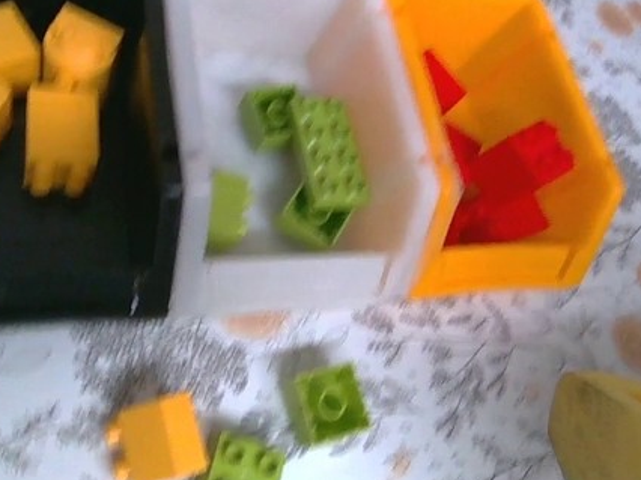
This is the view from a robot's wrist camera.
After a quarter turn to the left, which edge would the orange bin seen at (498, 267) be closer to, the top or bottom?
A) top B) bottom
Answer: A
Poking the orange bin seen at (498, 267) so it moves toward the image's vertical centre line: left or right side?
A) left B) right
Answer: B
